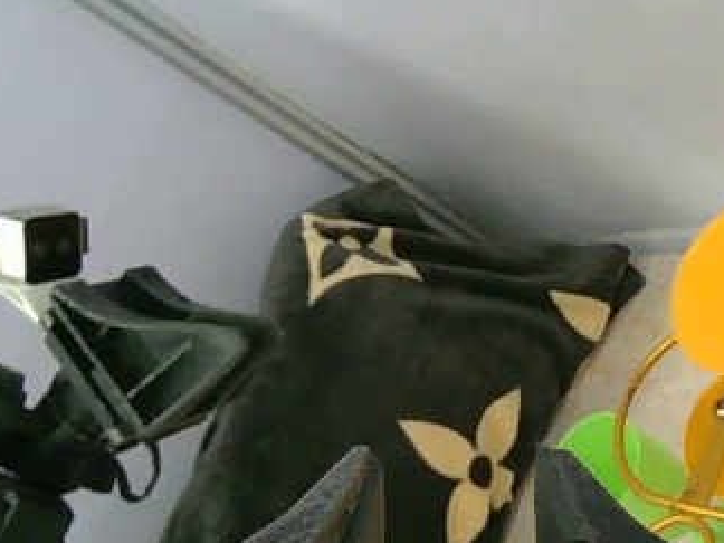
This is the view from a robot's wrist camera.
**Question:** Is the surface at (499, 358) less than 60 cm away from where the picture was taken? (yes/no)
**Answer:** no

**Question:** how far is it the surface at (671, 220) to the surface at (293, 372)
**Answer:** Close to 39.4 cm.

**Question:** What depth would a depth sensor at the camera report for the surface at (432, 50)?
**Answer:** It's 76.3 cm away.

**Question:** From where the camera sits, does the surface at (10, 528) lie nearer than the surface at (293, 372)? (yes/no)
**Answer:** yes

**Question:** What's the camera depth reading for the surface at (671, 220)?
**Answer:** 83.7 cm or so.

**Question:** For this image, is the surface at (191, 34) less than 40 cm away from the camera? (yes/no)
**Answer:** no

